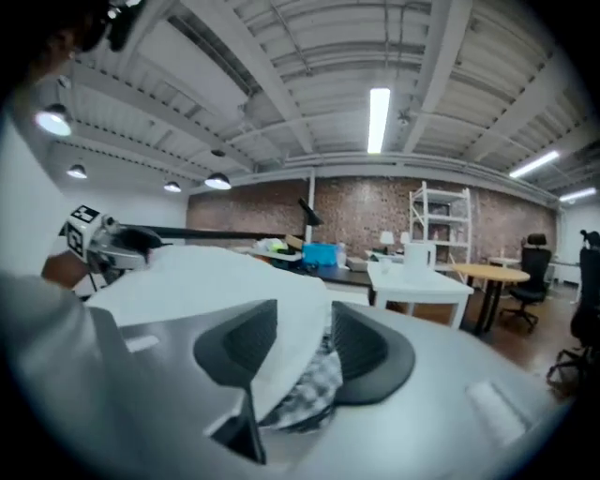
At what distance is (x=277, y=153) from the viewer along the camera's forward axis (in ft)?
9.349

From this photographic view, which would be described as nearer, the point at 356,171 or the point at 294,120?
the point at 294,120

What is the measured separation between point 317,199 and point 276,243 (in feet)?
7.709

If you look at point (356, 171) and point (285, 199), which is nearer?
point (356, 171)

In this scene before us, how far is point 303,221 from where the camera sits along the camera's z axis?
327.5cm

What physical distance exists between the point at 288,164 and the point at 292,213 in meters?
1.148

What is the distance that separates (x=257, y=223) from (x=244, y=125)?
2420mm

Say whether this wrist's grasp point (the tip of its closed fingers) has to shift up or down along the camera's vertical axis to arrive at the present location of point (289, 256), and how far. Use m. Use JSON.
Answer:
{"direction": "down", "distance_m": 0.096}

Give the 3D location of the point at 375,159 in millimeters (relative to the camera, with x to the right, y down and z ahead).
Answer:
(1435, -1459, 2436)

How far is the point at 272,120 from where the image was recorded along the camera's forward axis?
2.107 meters

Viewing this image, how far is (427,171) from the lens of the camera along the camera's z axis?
2273mm

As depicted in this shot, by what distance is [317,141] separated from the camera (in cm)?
267.2

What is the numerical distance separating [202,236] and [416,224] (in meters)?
3.402

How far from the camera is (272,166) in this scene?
3691 mm

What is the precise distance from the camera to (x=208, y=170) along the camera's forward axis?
425.1 cm

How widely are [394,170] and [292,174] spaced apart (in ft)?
7.724

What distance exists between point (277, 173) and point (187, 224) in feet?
15.929

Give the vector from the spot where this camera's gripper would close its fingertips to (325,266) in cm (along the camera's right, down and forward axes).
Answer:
(19.2, 21.2, 100.3)

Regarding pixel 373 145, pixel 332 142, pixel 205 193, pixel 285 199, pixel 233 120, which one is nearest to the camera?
pixel 373 145

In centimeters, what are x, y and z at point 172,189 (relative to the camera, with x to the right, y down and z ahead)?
(-434.3, -147.0, 365.0)

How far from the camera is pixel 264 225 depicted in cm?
366.7

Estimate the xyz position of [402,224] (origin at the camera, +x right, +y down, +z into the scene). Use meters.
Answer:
(2.018, -0.185, 2.517)

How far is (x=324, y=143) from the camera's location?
2.724 metres

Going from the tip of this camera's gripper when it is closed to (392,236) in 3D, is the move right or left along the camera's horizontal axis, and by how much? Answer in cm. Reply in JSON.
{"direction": "right", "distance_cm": 138.6}

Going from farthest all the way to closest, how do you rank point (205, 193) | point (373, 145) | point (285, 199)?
point (205, 193)
point (285, 199)
point (373, 145)

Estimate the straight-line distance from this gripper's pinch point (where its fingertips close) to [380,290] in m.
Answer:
0.730

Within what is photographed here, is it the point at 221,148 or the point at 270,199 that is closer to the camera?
the point at 221,148
